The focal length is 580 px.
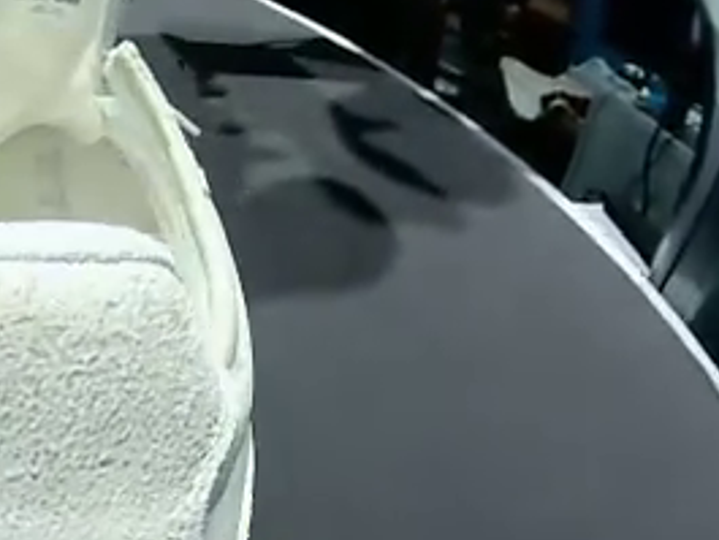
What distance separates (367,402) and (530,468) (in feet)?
0.232

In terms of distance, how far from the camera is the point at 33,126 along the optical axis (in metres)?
0.149

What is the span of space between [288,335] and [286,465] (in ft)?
0.200

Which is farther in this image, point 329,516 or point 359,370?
point 359,370

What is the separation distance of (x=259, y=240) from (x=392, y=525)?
0.151 m

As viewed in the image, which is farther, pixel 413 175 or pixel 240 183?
pixel 413 175

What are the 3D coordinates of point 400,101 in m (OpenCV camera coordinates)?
(0.045, -0.148, 0.500)

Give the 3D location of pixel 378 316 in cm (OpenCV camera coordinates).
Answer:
(0.8, 2.0, 25.2)

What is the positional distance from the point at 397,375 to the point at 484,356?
0.159ft

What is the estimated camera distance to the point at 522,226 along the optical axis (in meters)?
0.364

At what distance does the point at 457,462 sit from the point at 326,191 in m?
0.178

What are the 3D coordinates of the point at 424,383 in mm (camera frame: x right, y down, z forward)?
(27, 43, 227)

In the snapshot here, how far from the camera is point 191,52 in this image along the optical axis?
1.657ft

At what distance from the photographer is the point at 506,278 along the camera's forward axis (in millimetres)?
308

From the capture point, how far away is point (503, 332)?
27.0 cm

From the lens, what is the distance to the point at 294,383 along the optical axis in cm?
20.8

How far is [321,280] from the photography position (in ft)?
0.854

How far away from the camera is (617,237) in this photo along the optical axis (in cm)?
97.1

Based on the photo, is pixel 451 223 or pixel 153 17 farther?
pixel 153 17

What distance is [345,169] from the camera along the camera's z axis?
14.08 inches

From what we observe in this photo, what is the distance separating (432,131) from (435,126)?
17 mm

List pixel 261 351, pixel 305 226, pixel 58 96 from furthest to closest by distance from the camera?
1. pixel 305 226
2. pixel 261 351
3. pixel 58 96

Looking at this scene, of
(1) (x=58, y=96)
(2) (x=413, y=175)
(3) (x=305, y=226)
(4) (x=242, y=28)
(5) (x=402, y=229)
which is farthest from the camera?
(4) (x=242, y=28)
